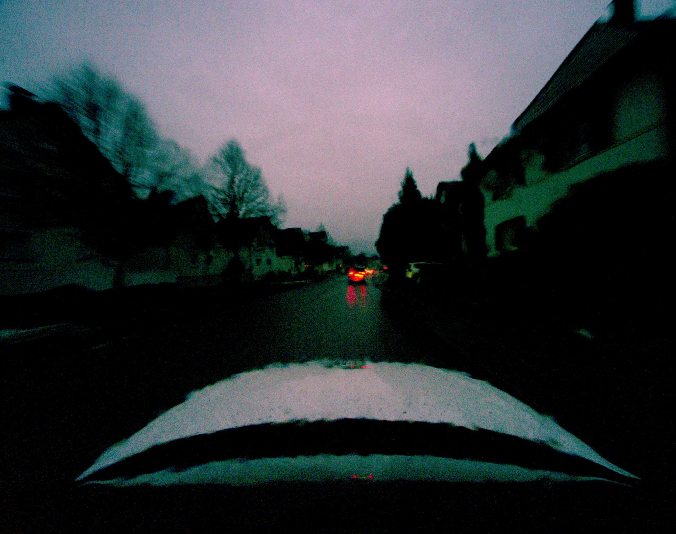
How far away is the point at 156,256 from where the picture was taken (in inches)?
885

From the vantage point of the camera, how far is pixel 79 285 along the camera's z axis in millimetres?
12768

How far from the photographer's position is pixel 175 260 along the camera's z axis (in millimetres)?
22289

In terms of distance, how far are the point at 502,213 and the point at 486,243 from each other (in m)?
2.34

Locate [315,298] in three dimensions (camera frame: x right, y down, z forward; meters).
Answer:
(-1.38, 1.63, 12.77)

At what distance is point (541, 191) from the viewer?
10.9 metres

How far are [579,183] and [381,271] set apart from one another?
59843 millimetres

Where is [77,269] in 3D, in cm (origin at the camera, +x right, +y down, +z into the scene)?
(-1529, 22, 1460)

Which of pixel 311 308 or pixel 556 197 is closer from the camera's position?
pixel 311 308

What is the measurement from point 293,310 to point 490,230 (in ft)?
41.8

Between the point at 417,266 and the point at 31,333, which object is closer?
the point at 31,333

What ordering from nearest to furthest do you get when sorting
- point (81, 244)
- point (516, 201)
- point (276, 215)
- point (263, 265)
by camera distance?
point (516, 201) → point (81, 244) → point (276, 215) → point (263, 265)

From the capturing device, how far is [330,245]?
52910mm

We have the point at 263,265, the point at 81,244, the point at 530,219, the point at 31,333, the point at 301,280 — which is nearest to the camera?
the point at 31,333

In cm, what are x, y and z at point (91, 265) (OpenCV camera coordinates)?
(-1518, -3, 1530)

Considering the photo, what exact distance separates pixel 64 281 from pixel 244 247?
24440mm

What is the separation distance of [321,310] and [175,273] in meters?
16.6

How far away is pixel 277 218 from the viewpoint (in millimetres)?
19138

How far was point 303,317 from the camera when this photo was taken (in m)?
7.79

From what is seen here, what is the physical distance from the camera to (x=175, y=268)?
2223cm

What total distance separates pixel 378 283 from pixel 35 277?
20.1m

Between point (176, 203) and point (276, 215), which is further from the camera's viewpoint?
point (276, 215)

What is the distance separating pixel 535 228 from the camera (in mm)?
7188
